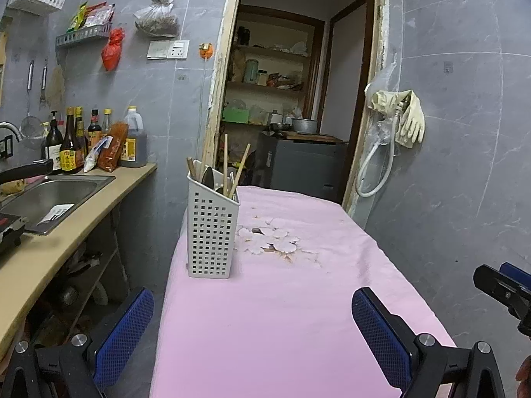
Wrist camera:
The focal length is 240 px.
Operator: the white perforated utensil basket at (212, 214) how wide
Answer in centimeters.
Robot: about 7.0 cm
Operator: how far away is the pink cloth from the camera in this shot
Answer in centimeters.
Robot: about 25.7 cm
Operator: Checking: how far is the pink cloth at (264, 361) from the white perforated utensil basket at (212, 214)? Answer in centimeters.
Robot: about 20.9 cm
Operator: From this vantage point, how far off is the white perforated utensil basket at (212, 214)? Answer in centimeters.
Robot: about 33.4 cm
